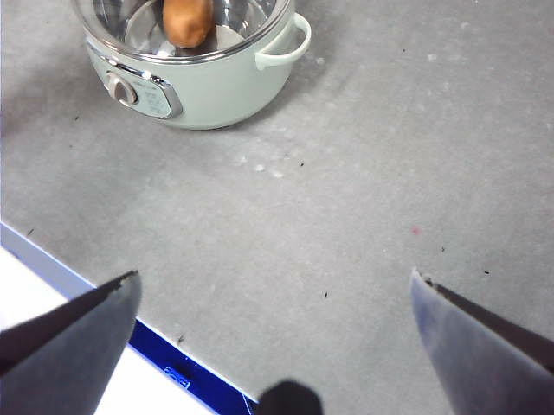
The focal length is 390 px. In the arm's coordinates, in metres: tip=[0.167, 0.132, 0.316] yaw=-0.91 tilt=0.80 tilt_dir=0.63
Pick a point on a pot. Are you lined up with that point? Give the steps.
Pot: at (217, 87)
Spot straight below the gripper: (271, 351)
Gap right in the image: about -0.064 m
Gap up in the image: about 0.260 m
Image right, in the arm's axes = (cos(yaw), sin(yaw)) = (cos(-0.91), sin(-0.91)) = (0.614, -0.790)
Image up, in the arm's axes = (-sin(yaw), cos(yaw)) = (0.790, 0.614)
Move = gap right * image right + gap up * image up = -0.064 * (0.614, -0.790) + 0.260 * (0.790, 0.614) = (0.166, 0.210) m
New position = tip + move = (0.167, 0.132) + (0.166, 0.210) = (0.333, 0.342) m
Distance to move = sqrt(0.166^2 + 0.210^2) = 0.268 m
Lined up (within 0.02 m)? 0.268 >= 0.02, so no
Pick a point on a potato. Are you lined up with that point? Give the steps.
Potato: at (188, 22)
Spot straight below the gripper: (271, 351)
Gap right in the image: about -0.102 m
Gap up in the image: about 0.340 m
Image right, in the arm's axes = (cos(yaw), sin(yaw)) = (cos(-0.91), sin(-0.91)) = (0.614, -0.790)
Image up, in the arm's axes = (-sin(yaw), cos(yaw)) = (0.790, 0.614)
Move = gap right * image right + gap up * image up = -0.102 * (0.614, -0.790) + 0.340 * (0.790, 0.614) = (0.206, 0.289) m
New position = tip + move = (0.167, 0.132) + (0.206, 0.289) = (0.373, 0.421) m
Distance to move = sqrt(0.206^2 + 0.289^2) = 0.355 m
Lined up (within 0.02 m)? 0.355 >= 0.02, so no
